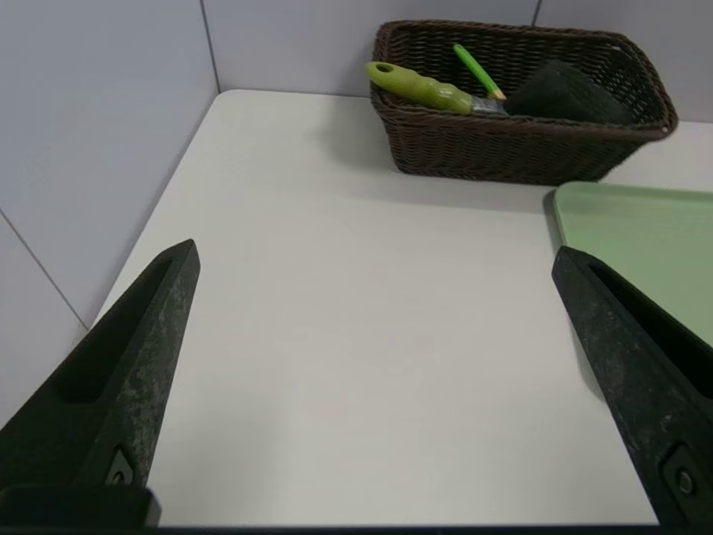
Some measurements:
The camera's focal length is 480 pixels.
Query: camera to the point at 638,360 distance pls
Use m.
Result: About 0.091 m.
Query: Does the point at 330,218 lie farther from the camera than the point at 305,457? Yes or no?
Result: Yes.
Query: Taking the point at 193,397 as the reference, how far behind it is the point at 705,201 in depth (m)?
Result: About 0.162 m.
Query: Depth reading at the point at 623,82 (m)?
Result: About 0.548 m.
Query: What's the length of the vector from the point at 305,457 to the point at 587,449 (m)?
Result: About 0.204 m.
